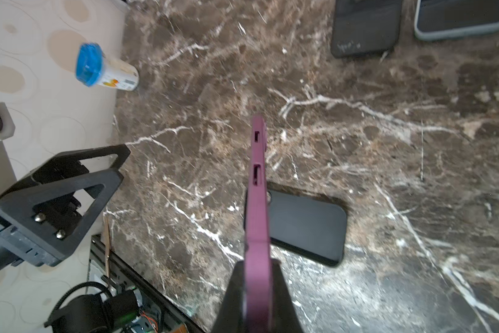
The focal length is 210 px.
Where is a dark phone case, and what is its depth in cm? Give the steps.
Pixel: (307, 222)
Endpoints: (297, 253), (311, 198)
Apparent span = sqrt((311 - 297)^2 + (253 - 198)^2) = 57 px
Real span ≈ 7.4 cm
Depth = focal length * real span / apparent span = 210 * 7.4 / 57 = 27.3 cm
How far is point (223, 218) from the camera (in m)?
0.361
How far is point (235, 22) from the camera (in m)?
0.372
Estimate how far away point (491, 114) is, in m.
0.189
